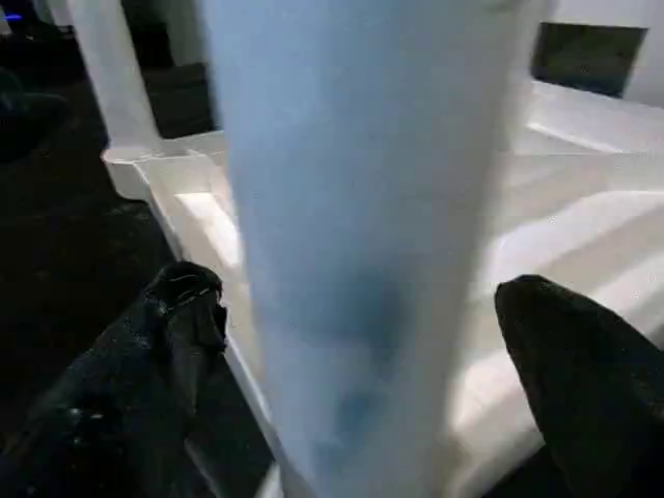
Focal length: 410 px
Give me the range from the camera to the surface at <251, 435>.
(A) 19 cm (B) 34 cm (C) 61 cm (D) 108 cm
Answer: (A)
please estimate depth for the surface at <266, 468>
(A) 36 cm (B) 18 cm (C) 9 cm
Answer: (B)
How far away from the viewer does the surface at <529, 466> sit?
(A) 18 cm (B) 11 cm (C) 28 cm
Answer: (A)
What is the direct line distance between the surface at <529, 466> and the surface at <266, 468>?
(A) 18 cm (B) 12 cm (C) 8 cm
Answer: (B)
